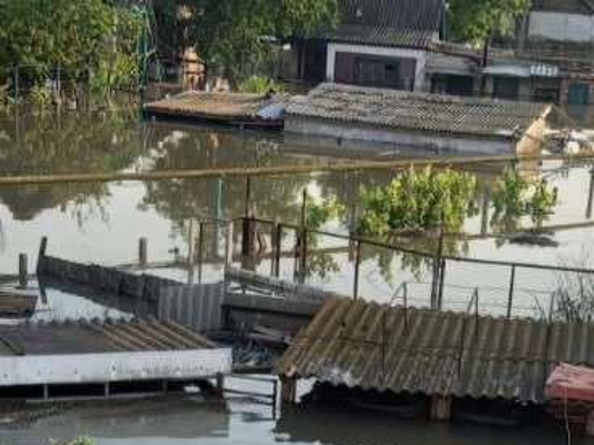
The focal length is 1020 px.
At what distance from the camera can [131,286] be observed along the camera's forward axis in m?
16.9

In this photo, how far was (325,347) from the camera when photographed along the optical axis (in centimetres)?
1346

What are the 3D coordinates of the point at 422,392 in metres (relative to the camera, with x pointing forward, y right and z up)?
(12.69, 1.55, -2.08)

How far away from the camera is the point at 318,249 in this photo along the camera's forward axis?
20607 mm

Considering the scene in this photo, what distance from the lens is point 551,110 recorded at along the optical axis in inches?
1531

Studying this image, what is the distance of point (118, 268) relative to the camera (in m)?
18.6

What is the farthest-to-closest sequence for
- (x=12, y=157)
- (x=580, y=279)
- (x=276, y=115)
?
1. (x=276, y=115)
2. (x=12, y=157)
3. (x=580, y=279)

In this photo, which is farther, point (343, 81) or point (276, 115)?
point (343, 81)

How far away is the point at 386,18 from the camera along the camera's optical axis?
146 ft

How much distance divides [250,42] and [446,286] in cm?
2743

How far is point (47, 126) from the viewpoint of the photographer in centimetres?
3331

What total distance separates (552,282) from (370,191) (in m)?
6.90

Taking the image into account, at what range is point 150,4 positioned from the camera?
41666 millimetres

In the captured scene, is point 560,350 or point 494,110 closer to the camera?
point 560,350

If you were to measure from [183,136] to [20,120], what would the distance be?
215 inches

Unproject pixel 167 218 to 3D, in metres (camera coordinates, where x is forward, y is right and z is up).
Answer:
(23.06, -2.87, 0.11)

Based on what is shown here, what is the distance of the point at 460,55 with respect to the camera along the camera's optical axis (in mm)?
43812

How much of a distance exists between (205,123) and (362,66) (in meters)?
11.6

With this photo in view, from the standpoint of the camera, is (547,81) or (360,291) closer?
(360,291)

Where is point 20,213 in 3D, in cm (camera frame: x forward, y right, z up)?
(2277, -600, 22)

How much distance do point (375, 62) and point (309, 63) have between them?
3782 millimetres

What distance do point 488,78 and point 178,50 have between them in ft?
44.3

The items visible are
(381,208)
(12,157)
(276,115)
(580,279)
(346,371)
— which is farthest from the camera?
(276,115)
